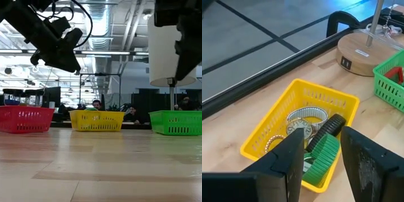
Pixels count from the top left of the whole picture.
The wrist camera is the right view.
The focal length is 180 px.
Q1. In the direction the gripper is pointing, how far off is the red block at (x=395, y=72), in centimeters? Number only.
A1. 26.3

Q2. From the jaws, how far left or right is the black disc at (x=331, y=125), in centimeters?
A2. right by 2.4

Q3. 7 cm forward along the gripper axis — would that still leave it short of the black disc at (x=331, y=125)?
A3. yes

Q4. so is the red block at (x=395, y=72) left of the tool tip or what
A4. no

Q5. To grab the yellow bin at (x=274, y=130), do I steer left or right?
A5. left

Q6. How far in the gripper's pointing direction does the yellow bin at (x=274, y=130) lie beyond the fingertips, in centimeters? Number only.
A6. 15.0

